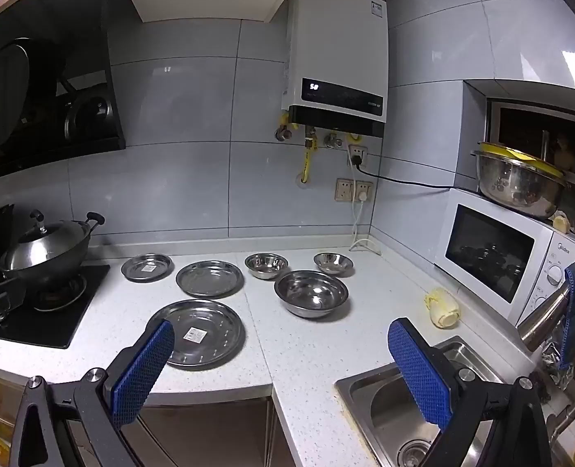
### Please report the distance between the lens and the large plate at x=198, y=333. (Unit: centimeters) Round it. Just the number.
47

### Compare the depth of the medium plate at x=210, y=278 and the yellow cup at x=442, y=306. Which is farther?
medium plate

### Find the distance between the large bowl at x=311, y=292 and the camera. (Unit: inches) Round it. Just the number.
25

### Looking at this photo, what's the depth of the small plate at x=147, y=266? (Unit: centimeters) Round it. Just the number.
70

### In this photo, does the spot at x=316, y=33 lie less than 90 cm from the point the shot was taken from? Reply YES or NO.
YES.

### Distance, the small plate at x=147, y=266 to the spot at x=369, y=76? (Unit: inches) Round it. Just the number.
36

